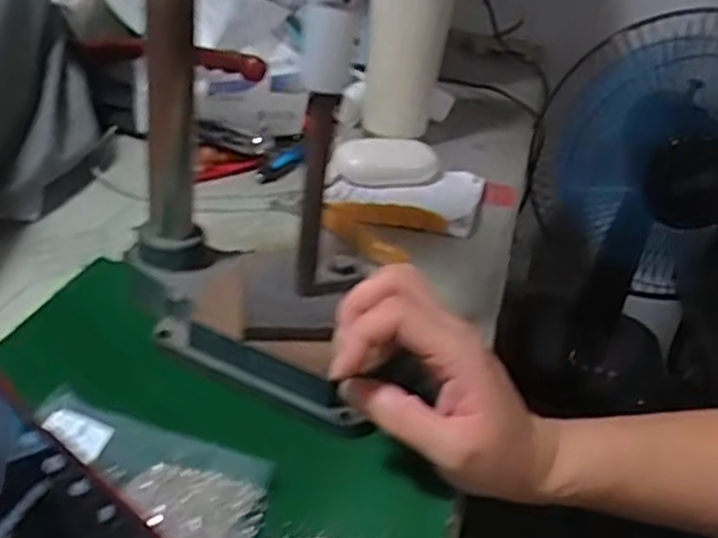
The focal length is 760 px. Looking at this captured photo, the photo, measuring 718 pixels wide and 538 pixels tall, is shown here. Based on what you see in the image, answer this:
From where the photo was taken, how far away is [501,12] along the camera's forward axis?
1118 millimetres

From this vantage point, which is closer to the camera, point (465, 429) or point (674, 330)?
point (465, 429)

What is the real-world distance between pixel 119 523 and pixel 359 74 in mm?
569

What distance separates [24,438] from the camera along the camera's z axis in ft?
0.94

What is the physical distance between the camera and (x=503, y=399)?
35.6 centimetres

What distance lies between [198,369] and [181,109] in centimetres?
15.0

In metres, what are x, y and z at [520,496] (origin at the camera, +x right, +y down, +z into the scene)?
(0.079, 0.112, 0.371)

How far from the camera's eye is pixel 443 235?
0.63 metres

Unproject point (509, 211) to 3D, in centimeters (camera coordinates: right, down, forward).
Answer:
(13.9, -5.3, 69.7)

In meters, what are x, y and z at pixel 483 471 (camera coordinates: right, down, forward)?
(0.058, 0.093, 0.350)

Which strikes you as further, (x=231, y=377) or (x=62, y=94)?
(x=62, y=94)

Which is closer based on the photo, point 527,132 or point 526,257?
point 527,132

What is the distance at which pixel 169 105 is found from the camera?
43.0cm

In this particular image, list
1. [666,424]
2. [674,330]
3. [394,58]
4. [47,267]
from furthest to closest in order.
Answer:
1. [674,330]
2. [394,58]
3. [47,267]
4. [666,424]

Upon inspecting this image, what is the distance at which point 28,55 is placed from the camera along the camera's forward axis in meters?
0.60

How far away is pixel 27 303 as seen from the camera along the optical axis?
48.6 cm

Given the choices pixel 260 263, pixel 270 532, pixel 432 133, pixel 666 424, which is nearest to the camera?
pixel 270 532

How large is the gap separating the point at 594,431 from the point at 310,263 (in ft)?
0.61

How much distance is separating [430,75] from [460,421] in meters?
0.55

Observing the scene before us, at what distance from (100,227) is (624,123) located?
2.017ft

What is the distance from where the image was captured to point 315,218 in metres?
0.43

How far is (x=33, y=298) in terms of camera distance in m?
0.49

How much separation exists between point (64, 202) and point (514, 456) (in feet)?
1.38
